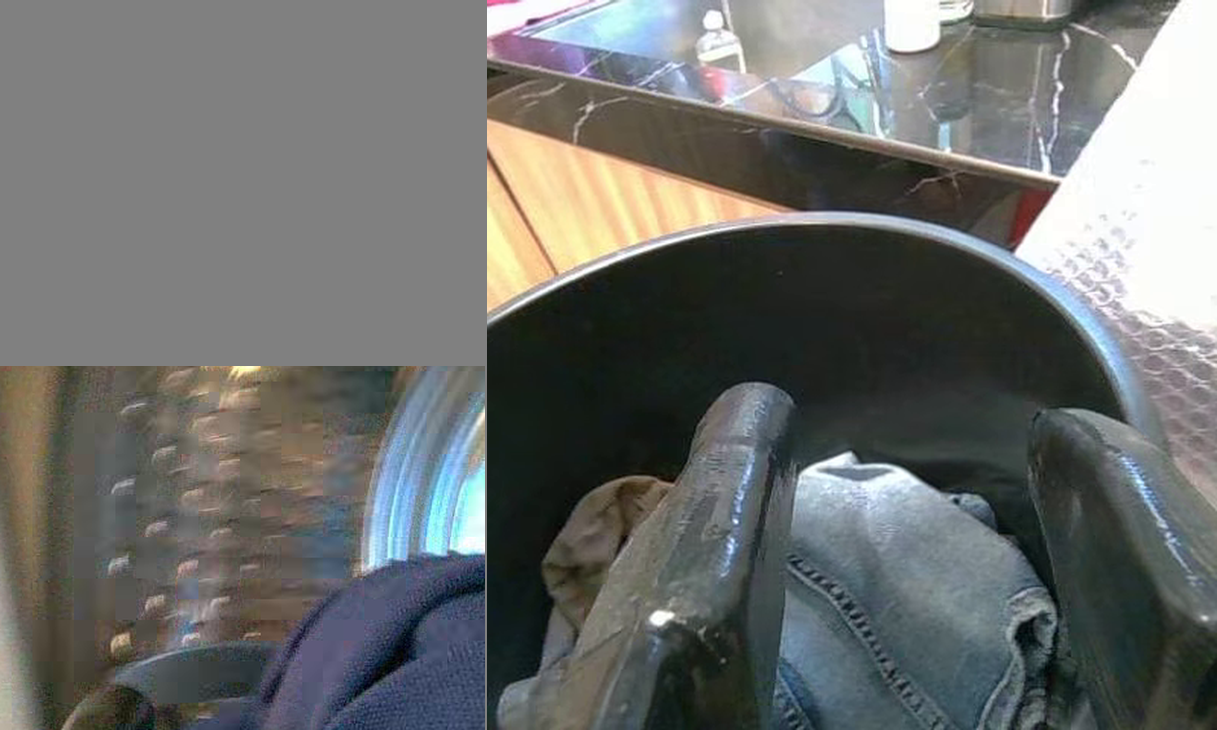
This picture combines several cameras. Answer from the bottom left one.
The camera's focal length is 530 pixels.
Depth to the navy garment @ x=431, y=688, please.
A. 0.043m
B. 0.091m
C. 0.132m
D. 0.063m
D
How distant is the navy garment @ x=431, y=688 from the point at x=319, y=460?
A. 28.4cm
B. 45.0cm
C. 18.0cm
B
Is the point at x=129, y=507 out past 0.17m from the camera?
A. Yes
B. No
A
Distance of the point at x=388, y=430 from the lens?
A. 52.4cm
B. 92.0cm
A
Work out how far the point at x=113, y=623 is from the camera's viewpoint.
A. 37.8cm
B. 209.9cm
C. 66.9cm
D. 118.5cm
A
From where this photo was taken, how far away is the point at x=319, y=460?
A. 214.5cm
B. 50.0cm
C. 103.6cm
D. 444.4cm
B
